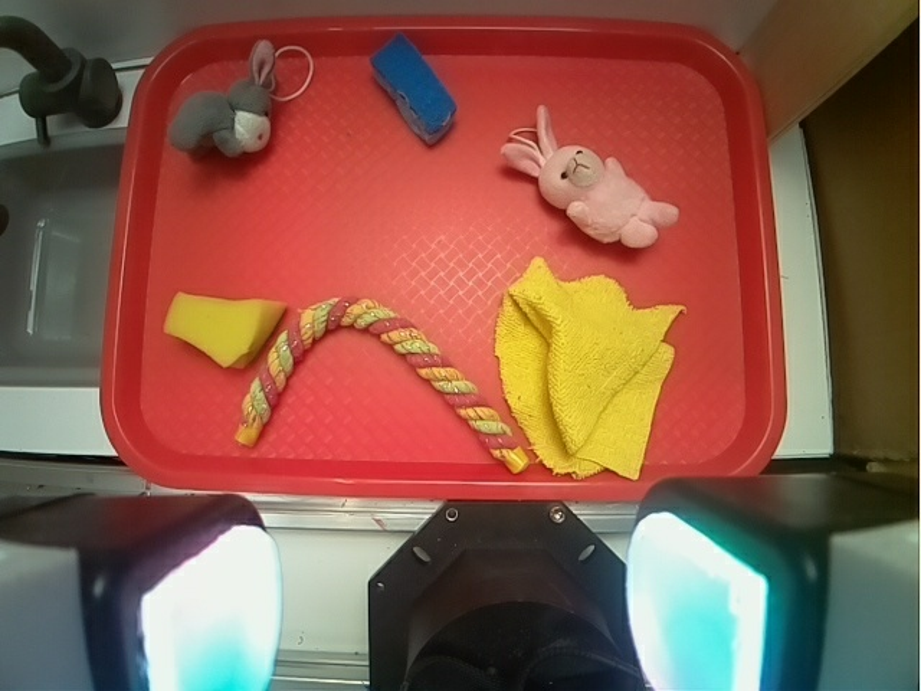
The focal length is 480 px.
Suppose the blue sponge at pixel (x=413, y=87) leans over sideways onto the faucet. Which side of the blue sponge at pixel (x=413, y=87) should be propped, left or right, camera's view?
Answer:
Left.
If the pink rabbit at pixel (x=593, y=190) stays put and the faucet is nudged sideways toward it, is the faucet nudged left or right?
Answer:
Right.
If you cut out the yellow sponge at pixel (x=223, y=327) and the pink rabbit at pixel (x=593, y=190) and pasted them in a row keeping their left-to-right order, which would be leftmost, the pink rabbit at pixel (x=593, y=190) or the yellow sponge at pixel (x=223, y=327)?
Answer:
The yellow sponge.
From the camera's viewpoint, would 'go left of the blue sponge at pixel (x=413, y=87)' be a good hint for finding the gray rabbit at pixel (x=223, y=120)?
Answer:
Yes.
